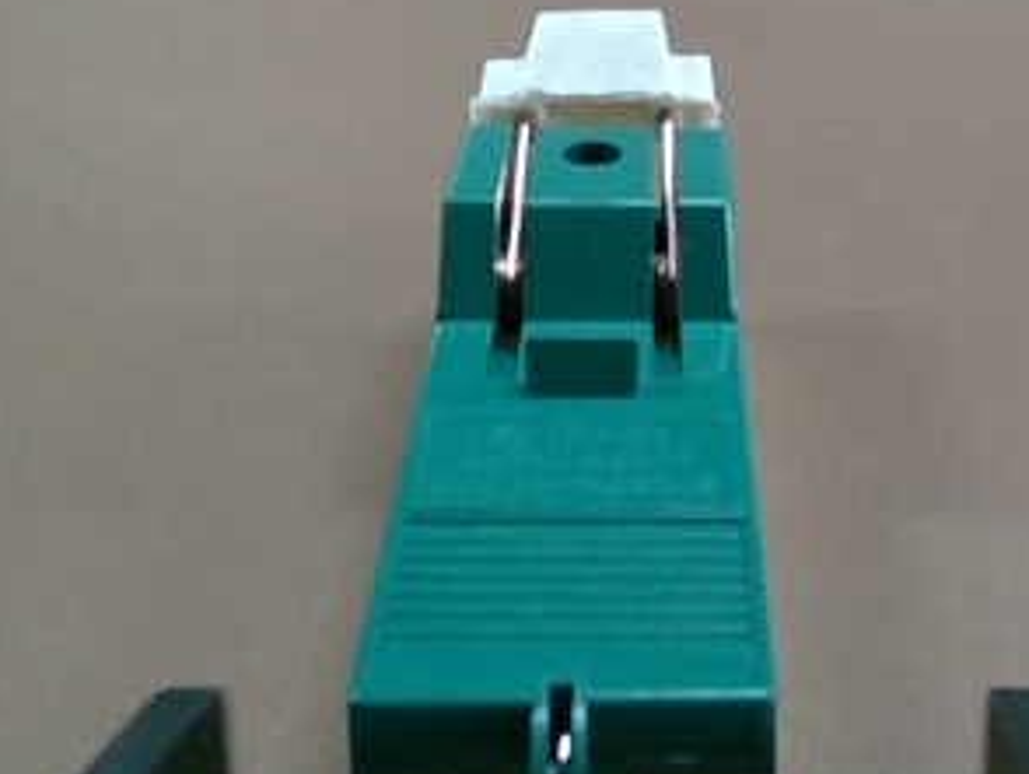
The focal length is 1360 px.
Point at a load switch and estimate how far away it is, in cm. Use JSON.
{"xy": [575, 541], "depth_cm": 15.4}
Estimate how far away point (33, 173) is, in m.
0.296
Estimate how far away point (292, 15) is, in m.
0.392
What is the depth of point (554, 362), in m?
0.177
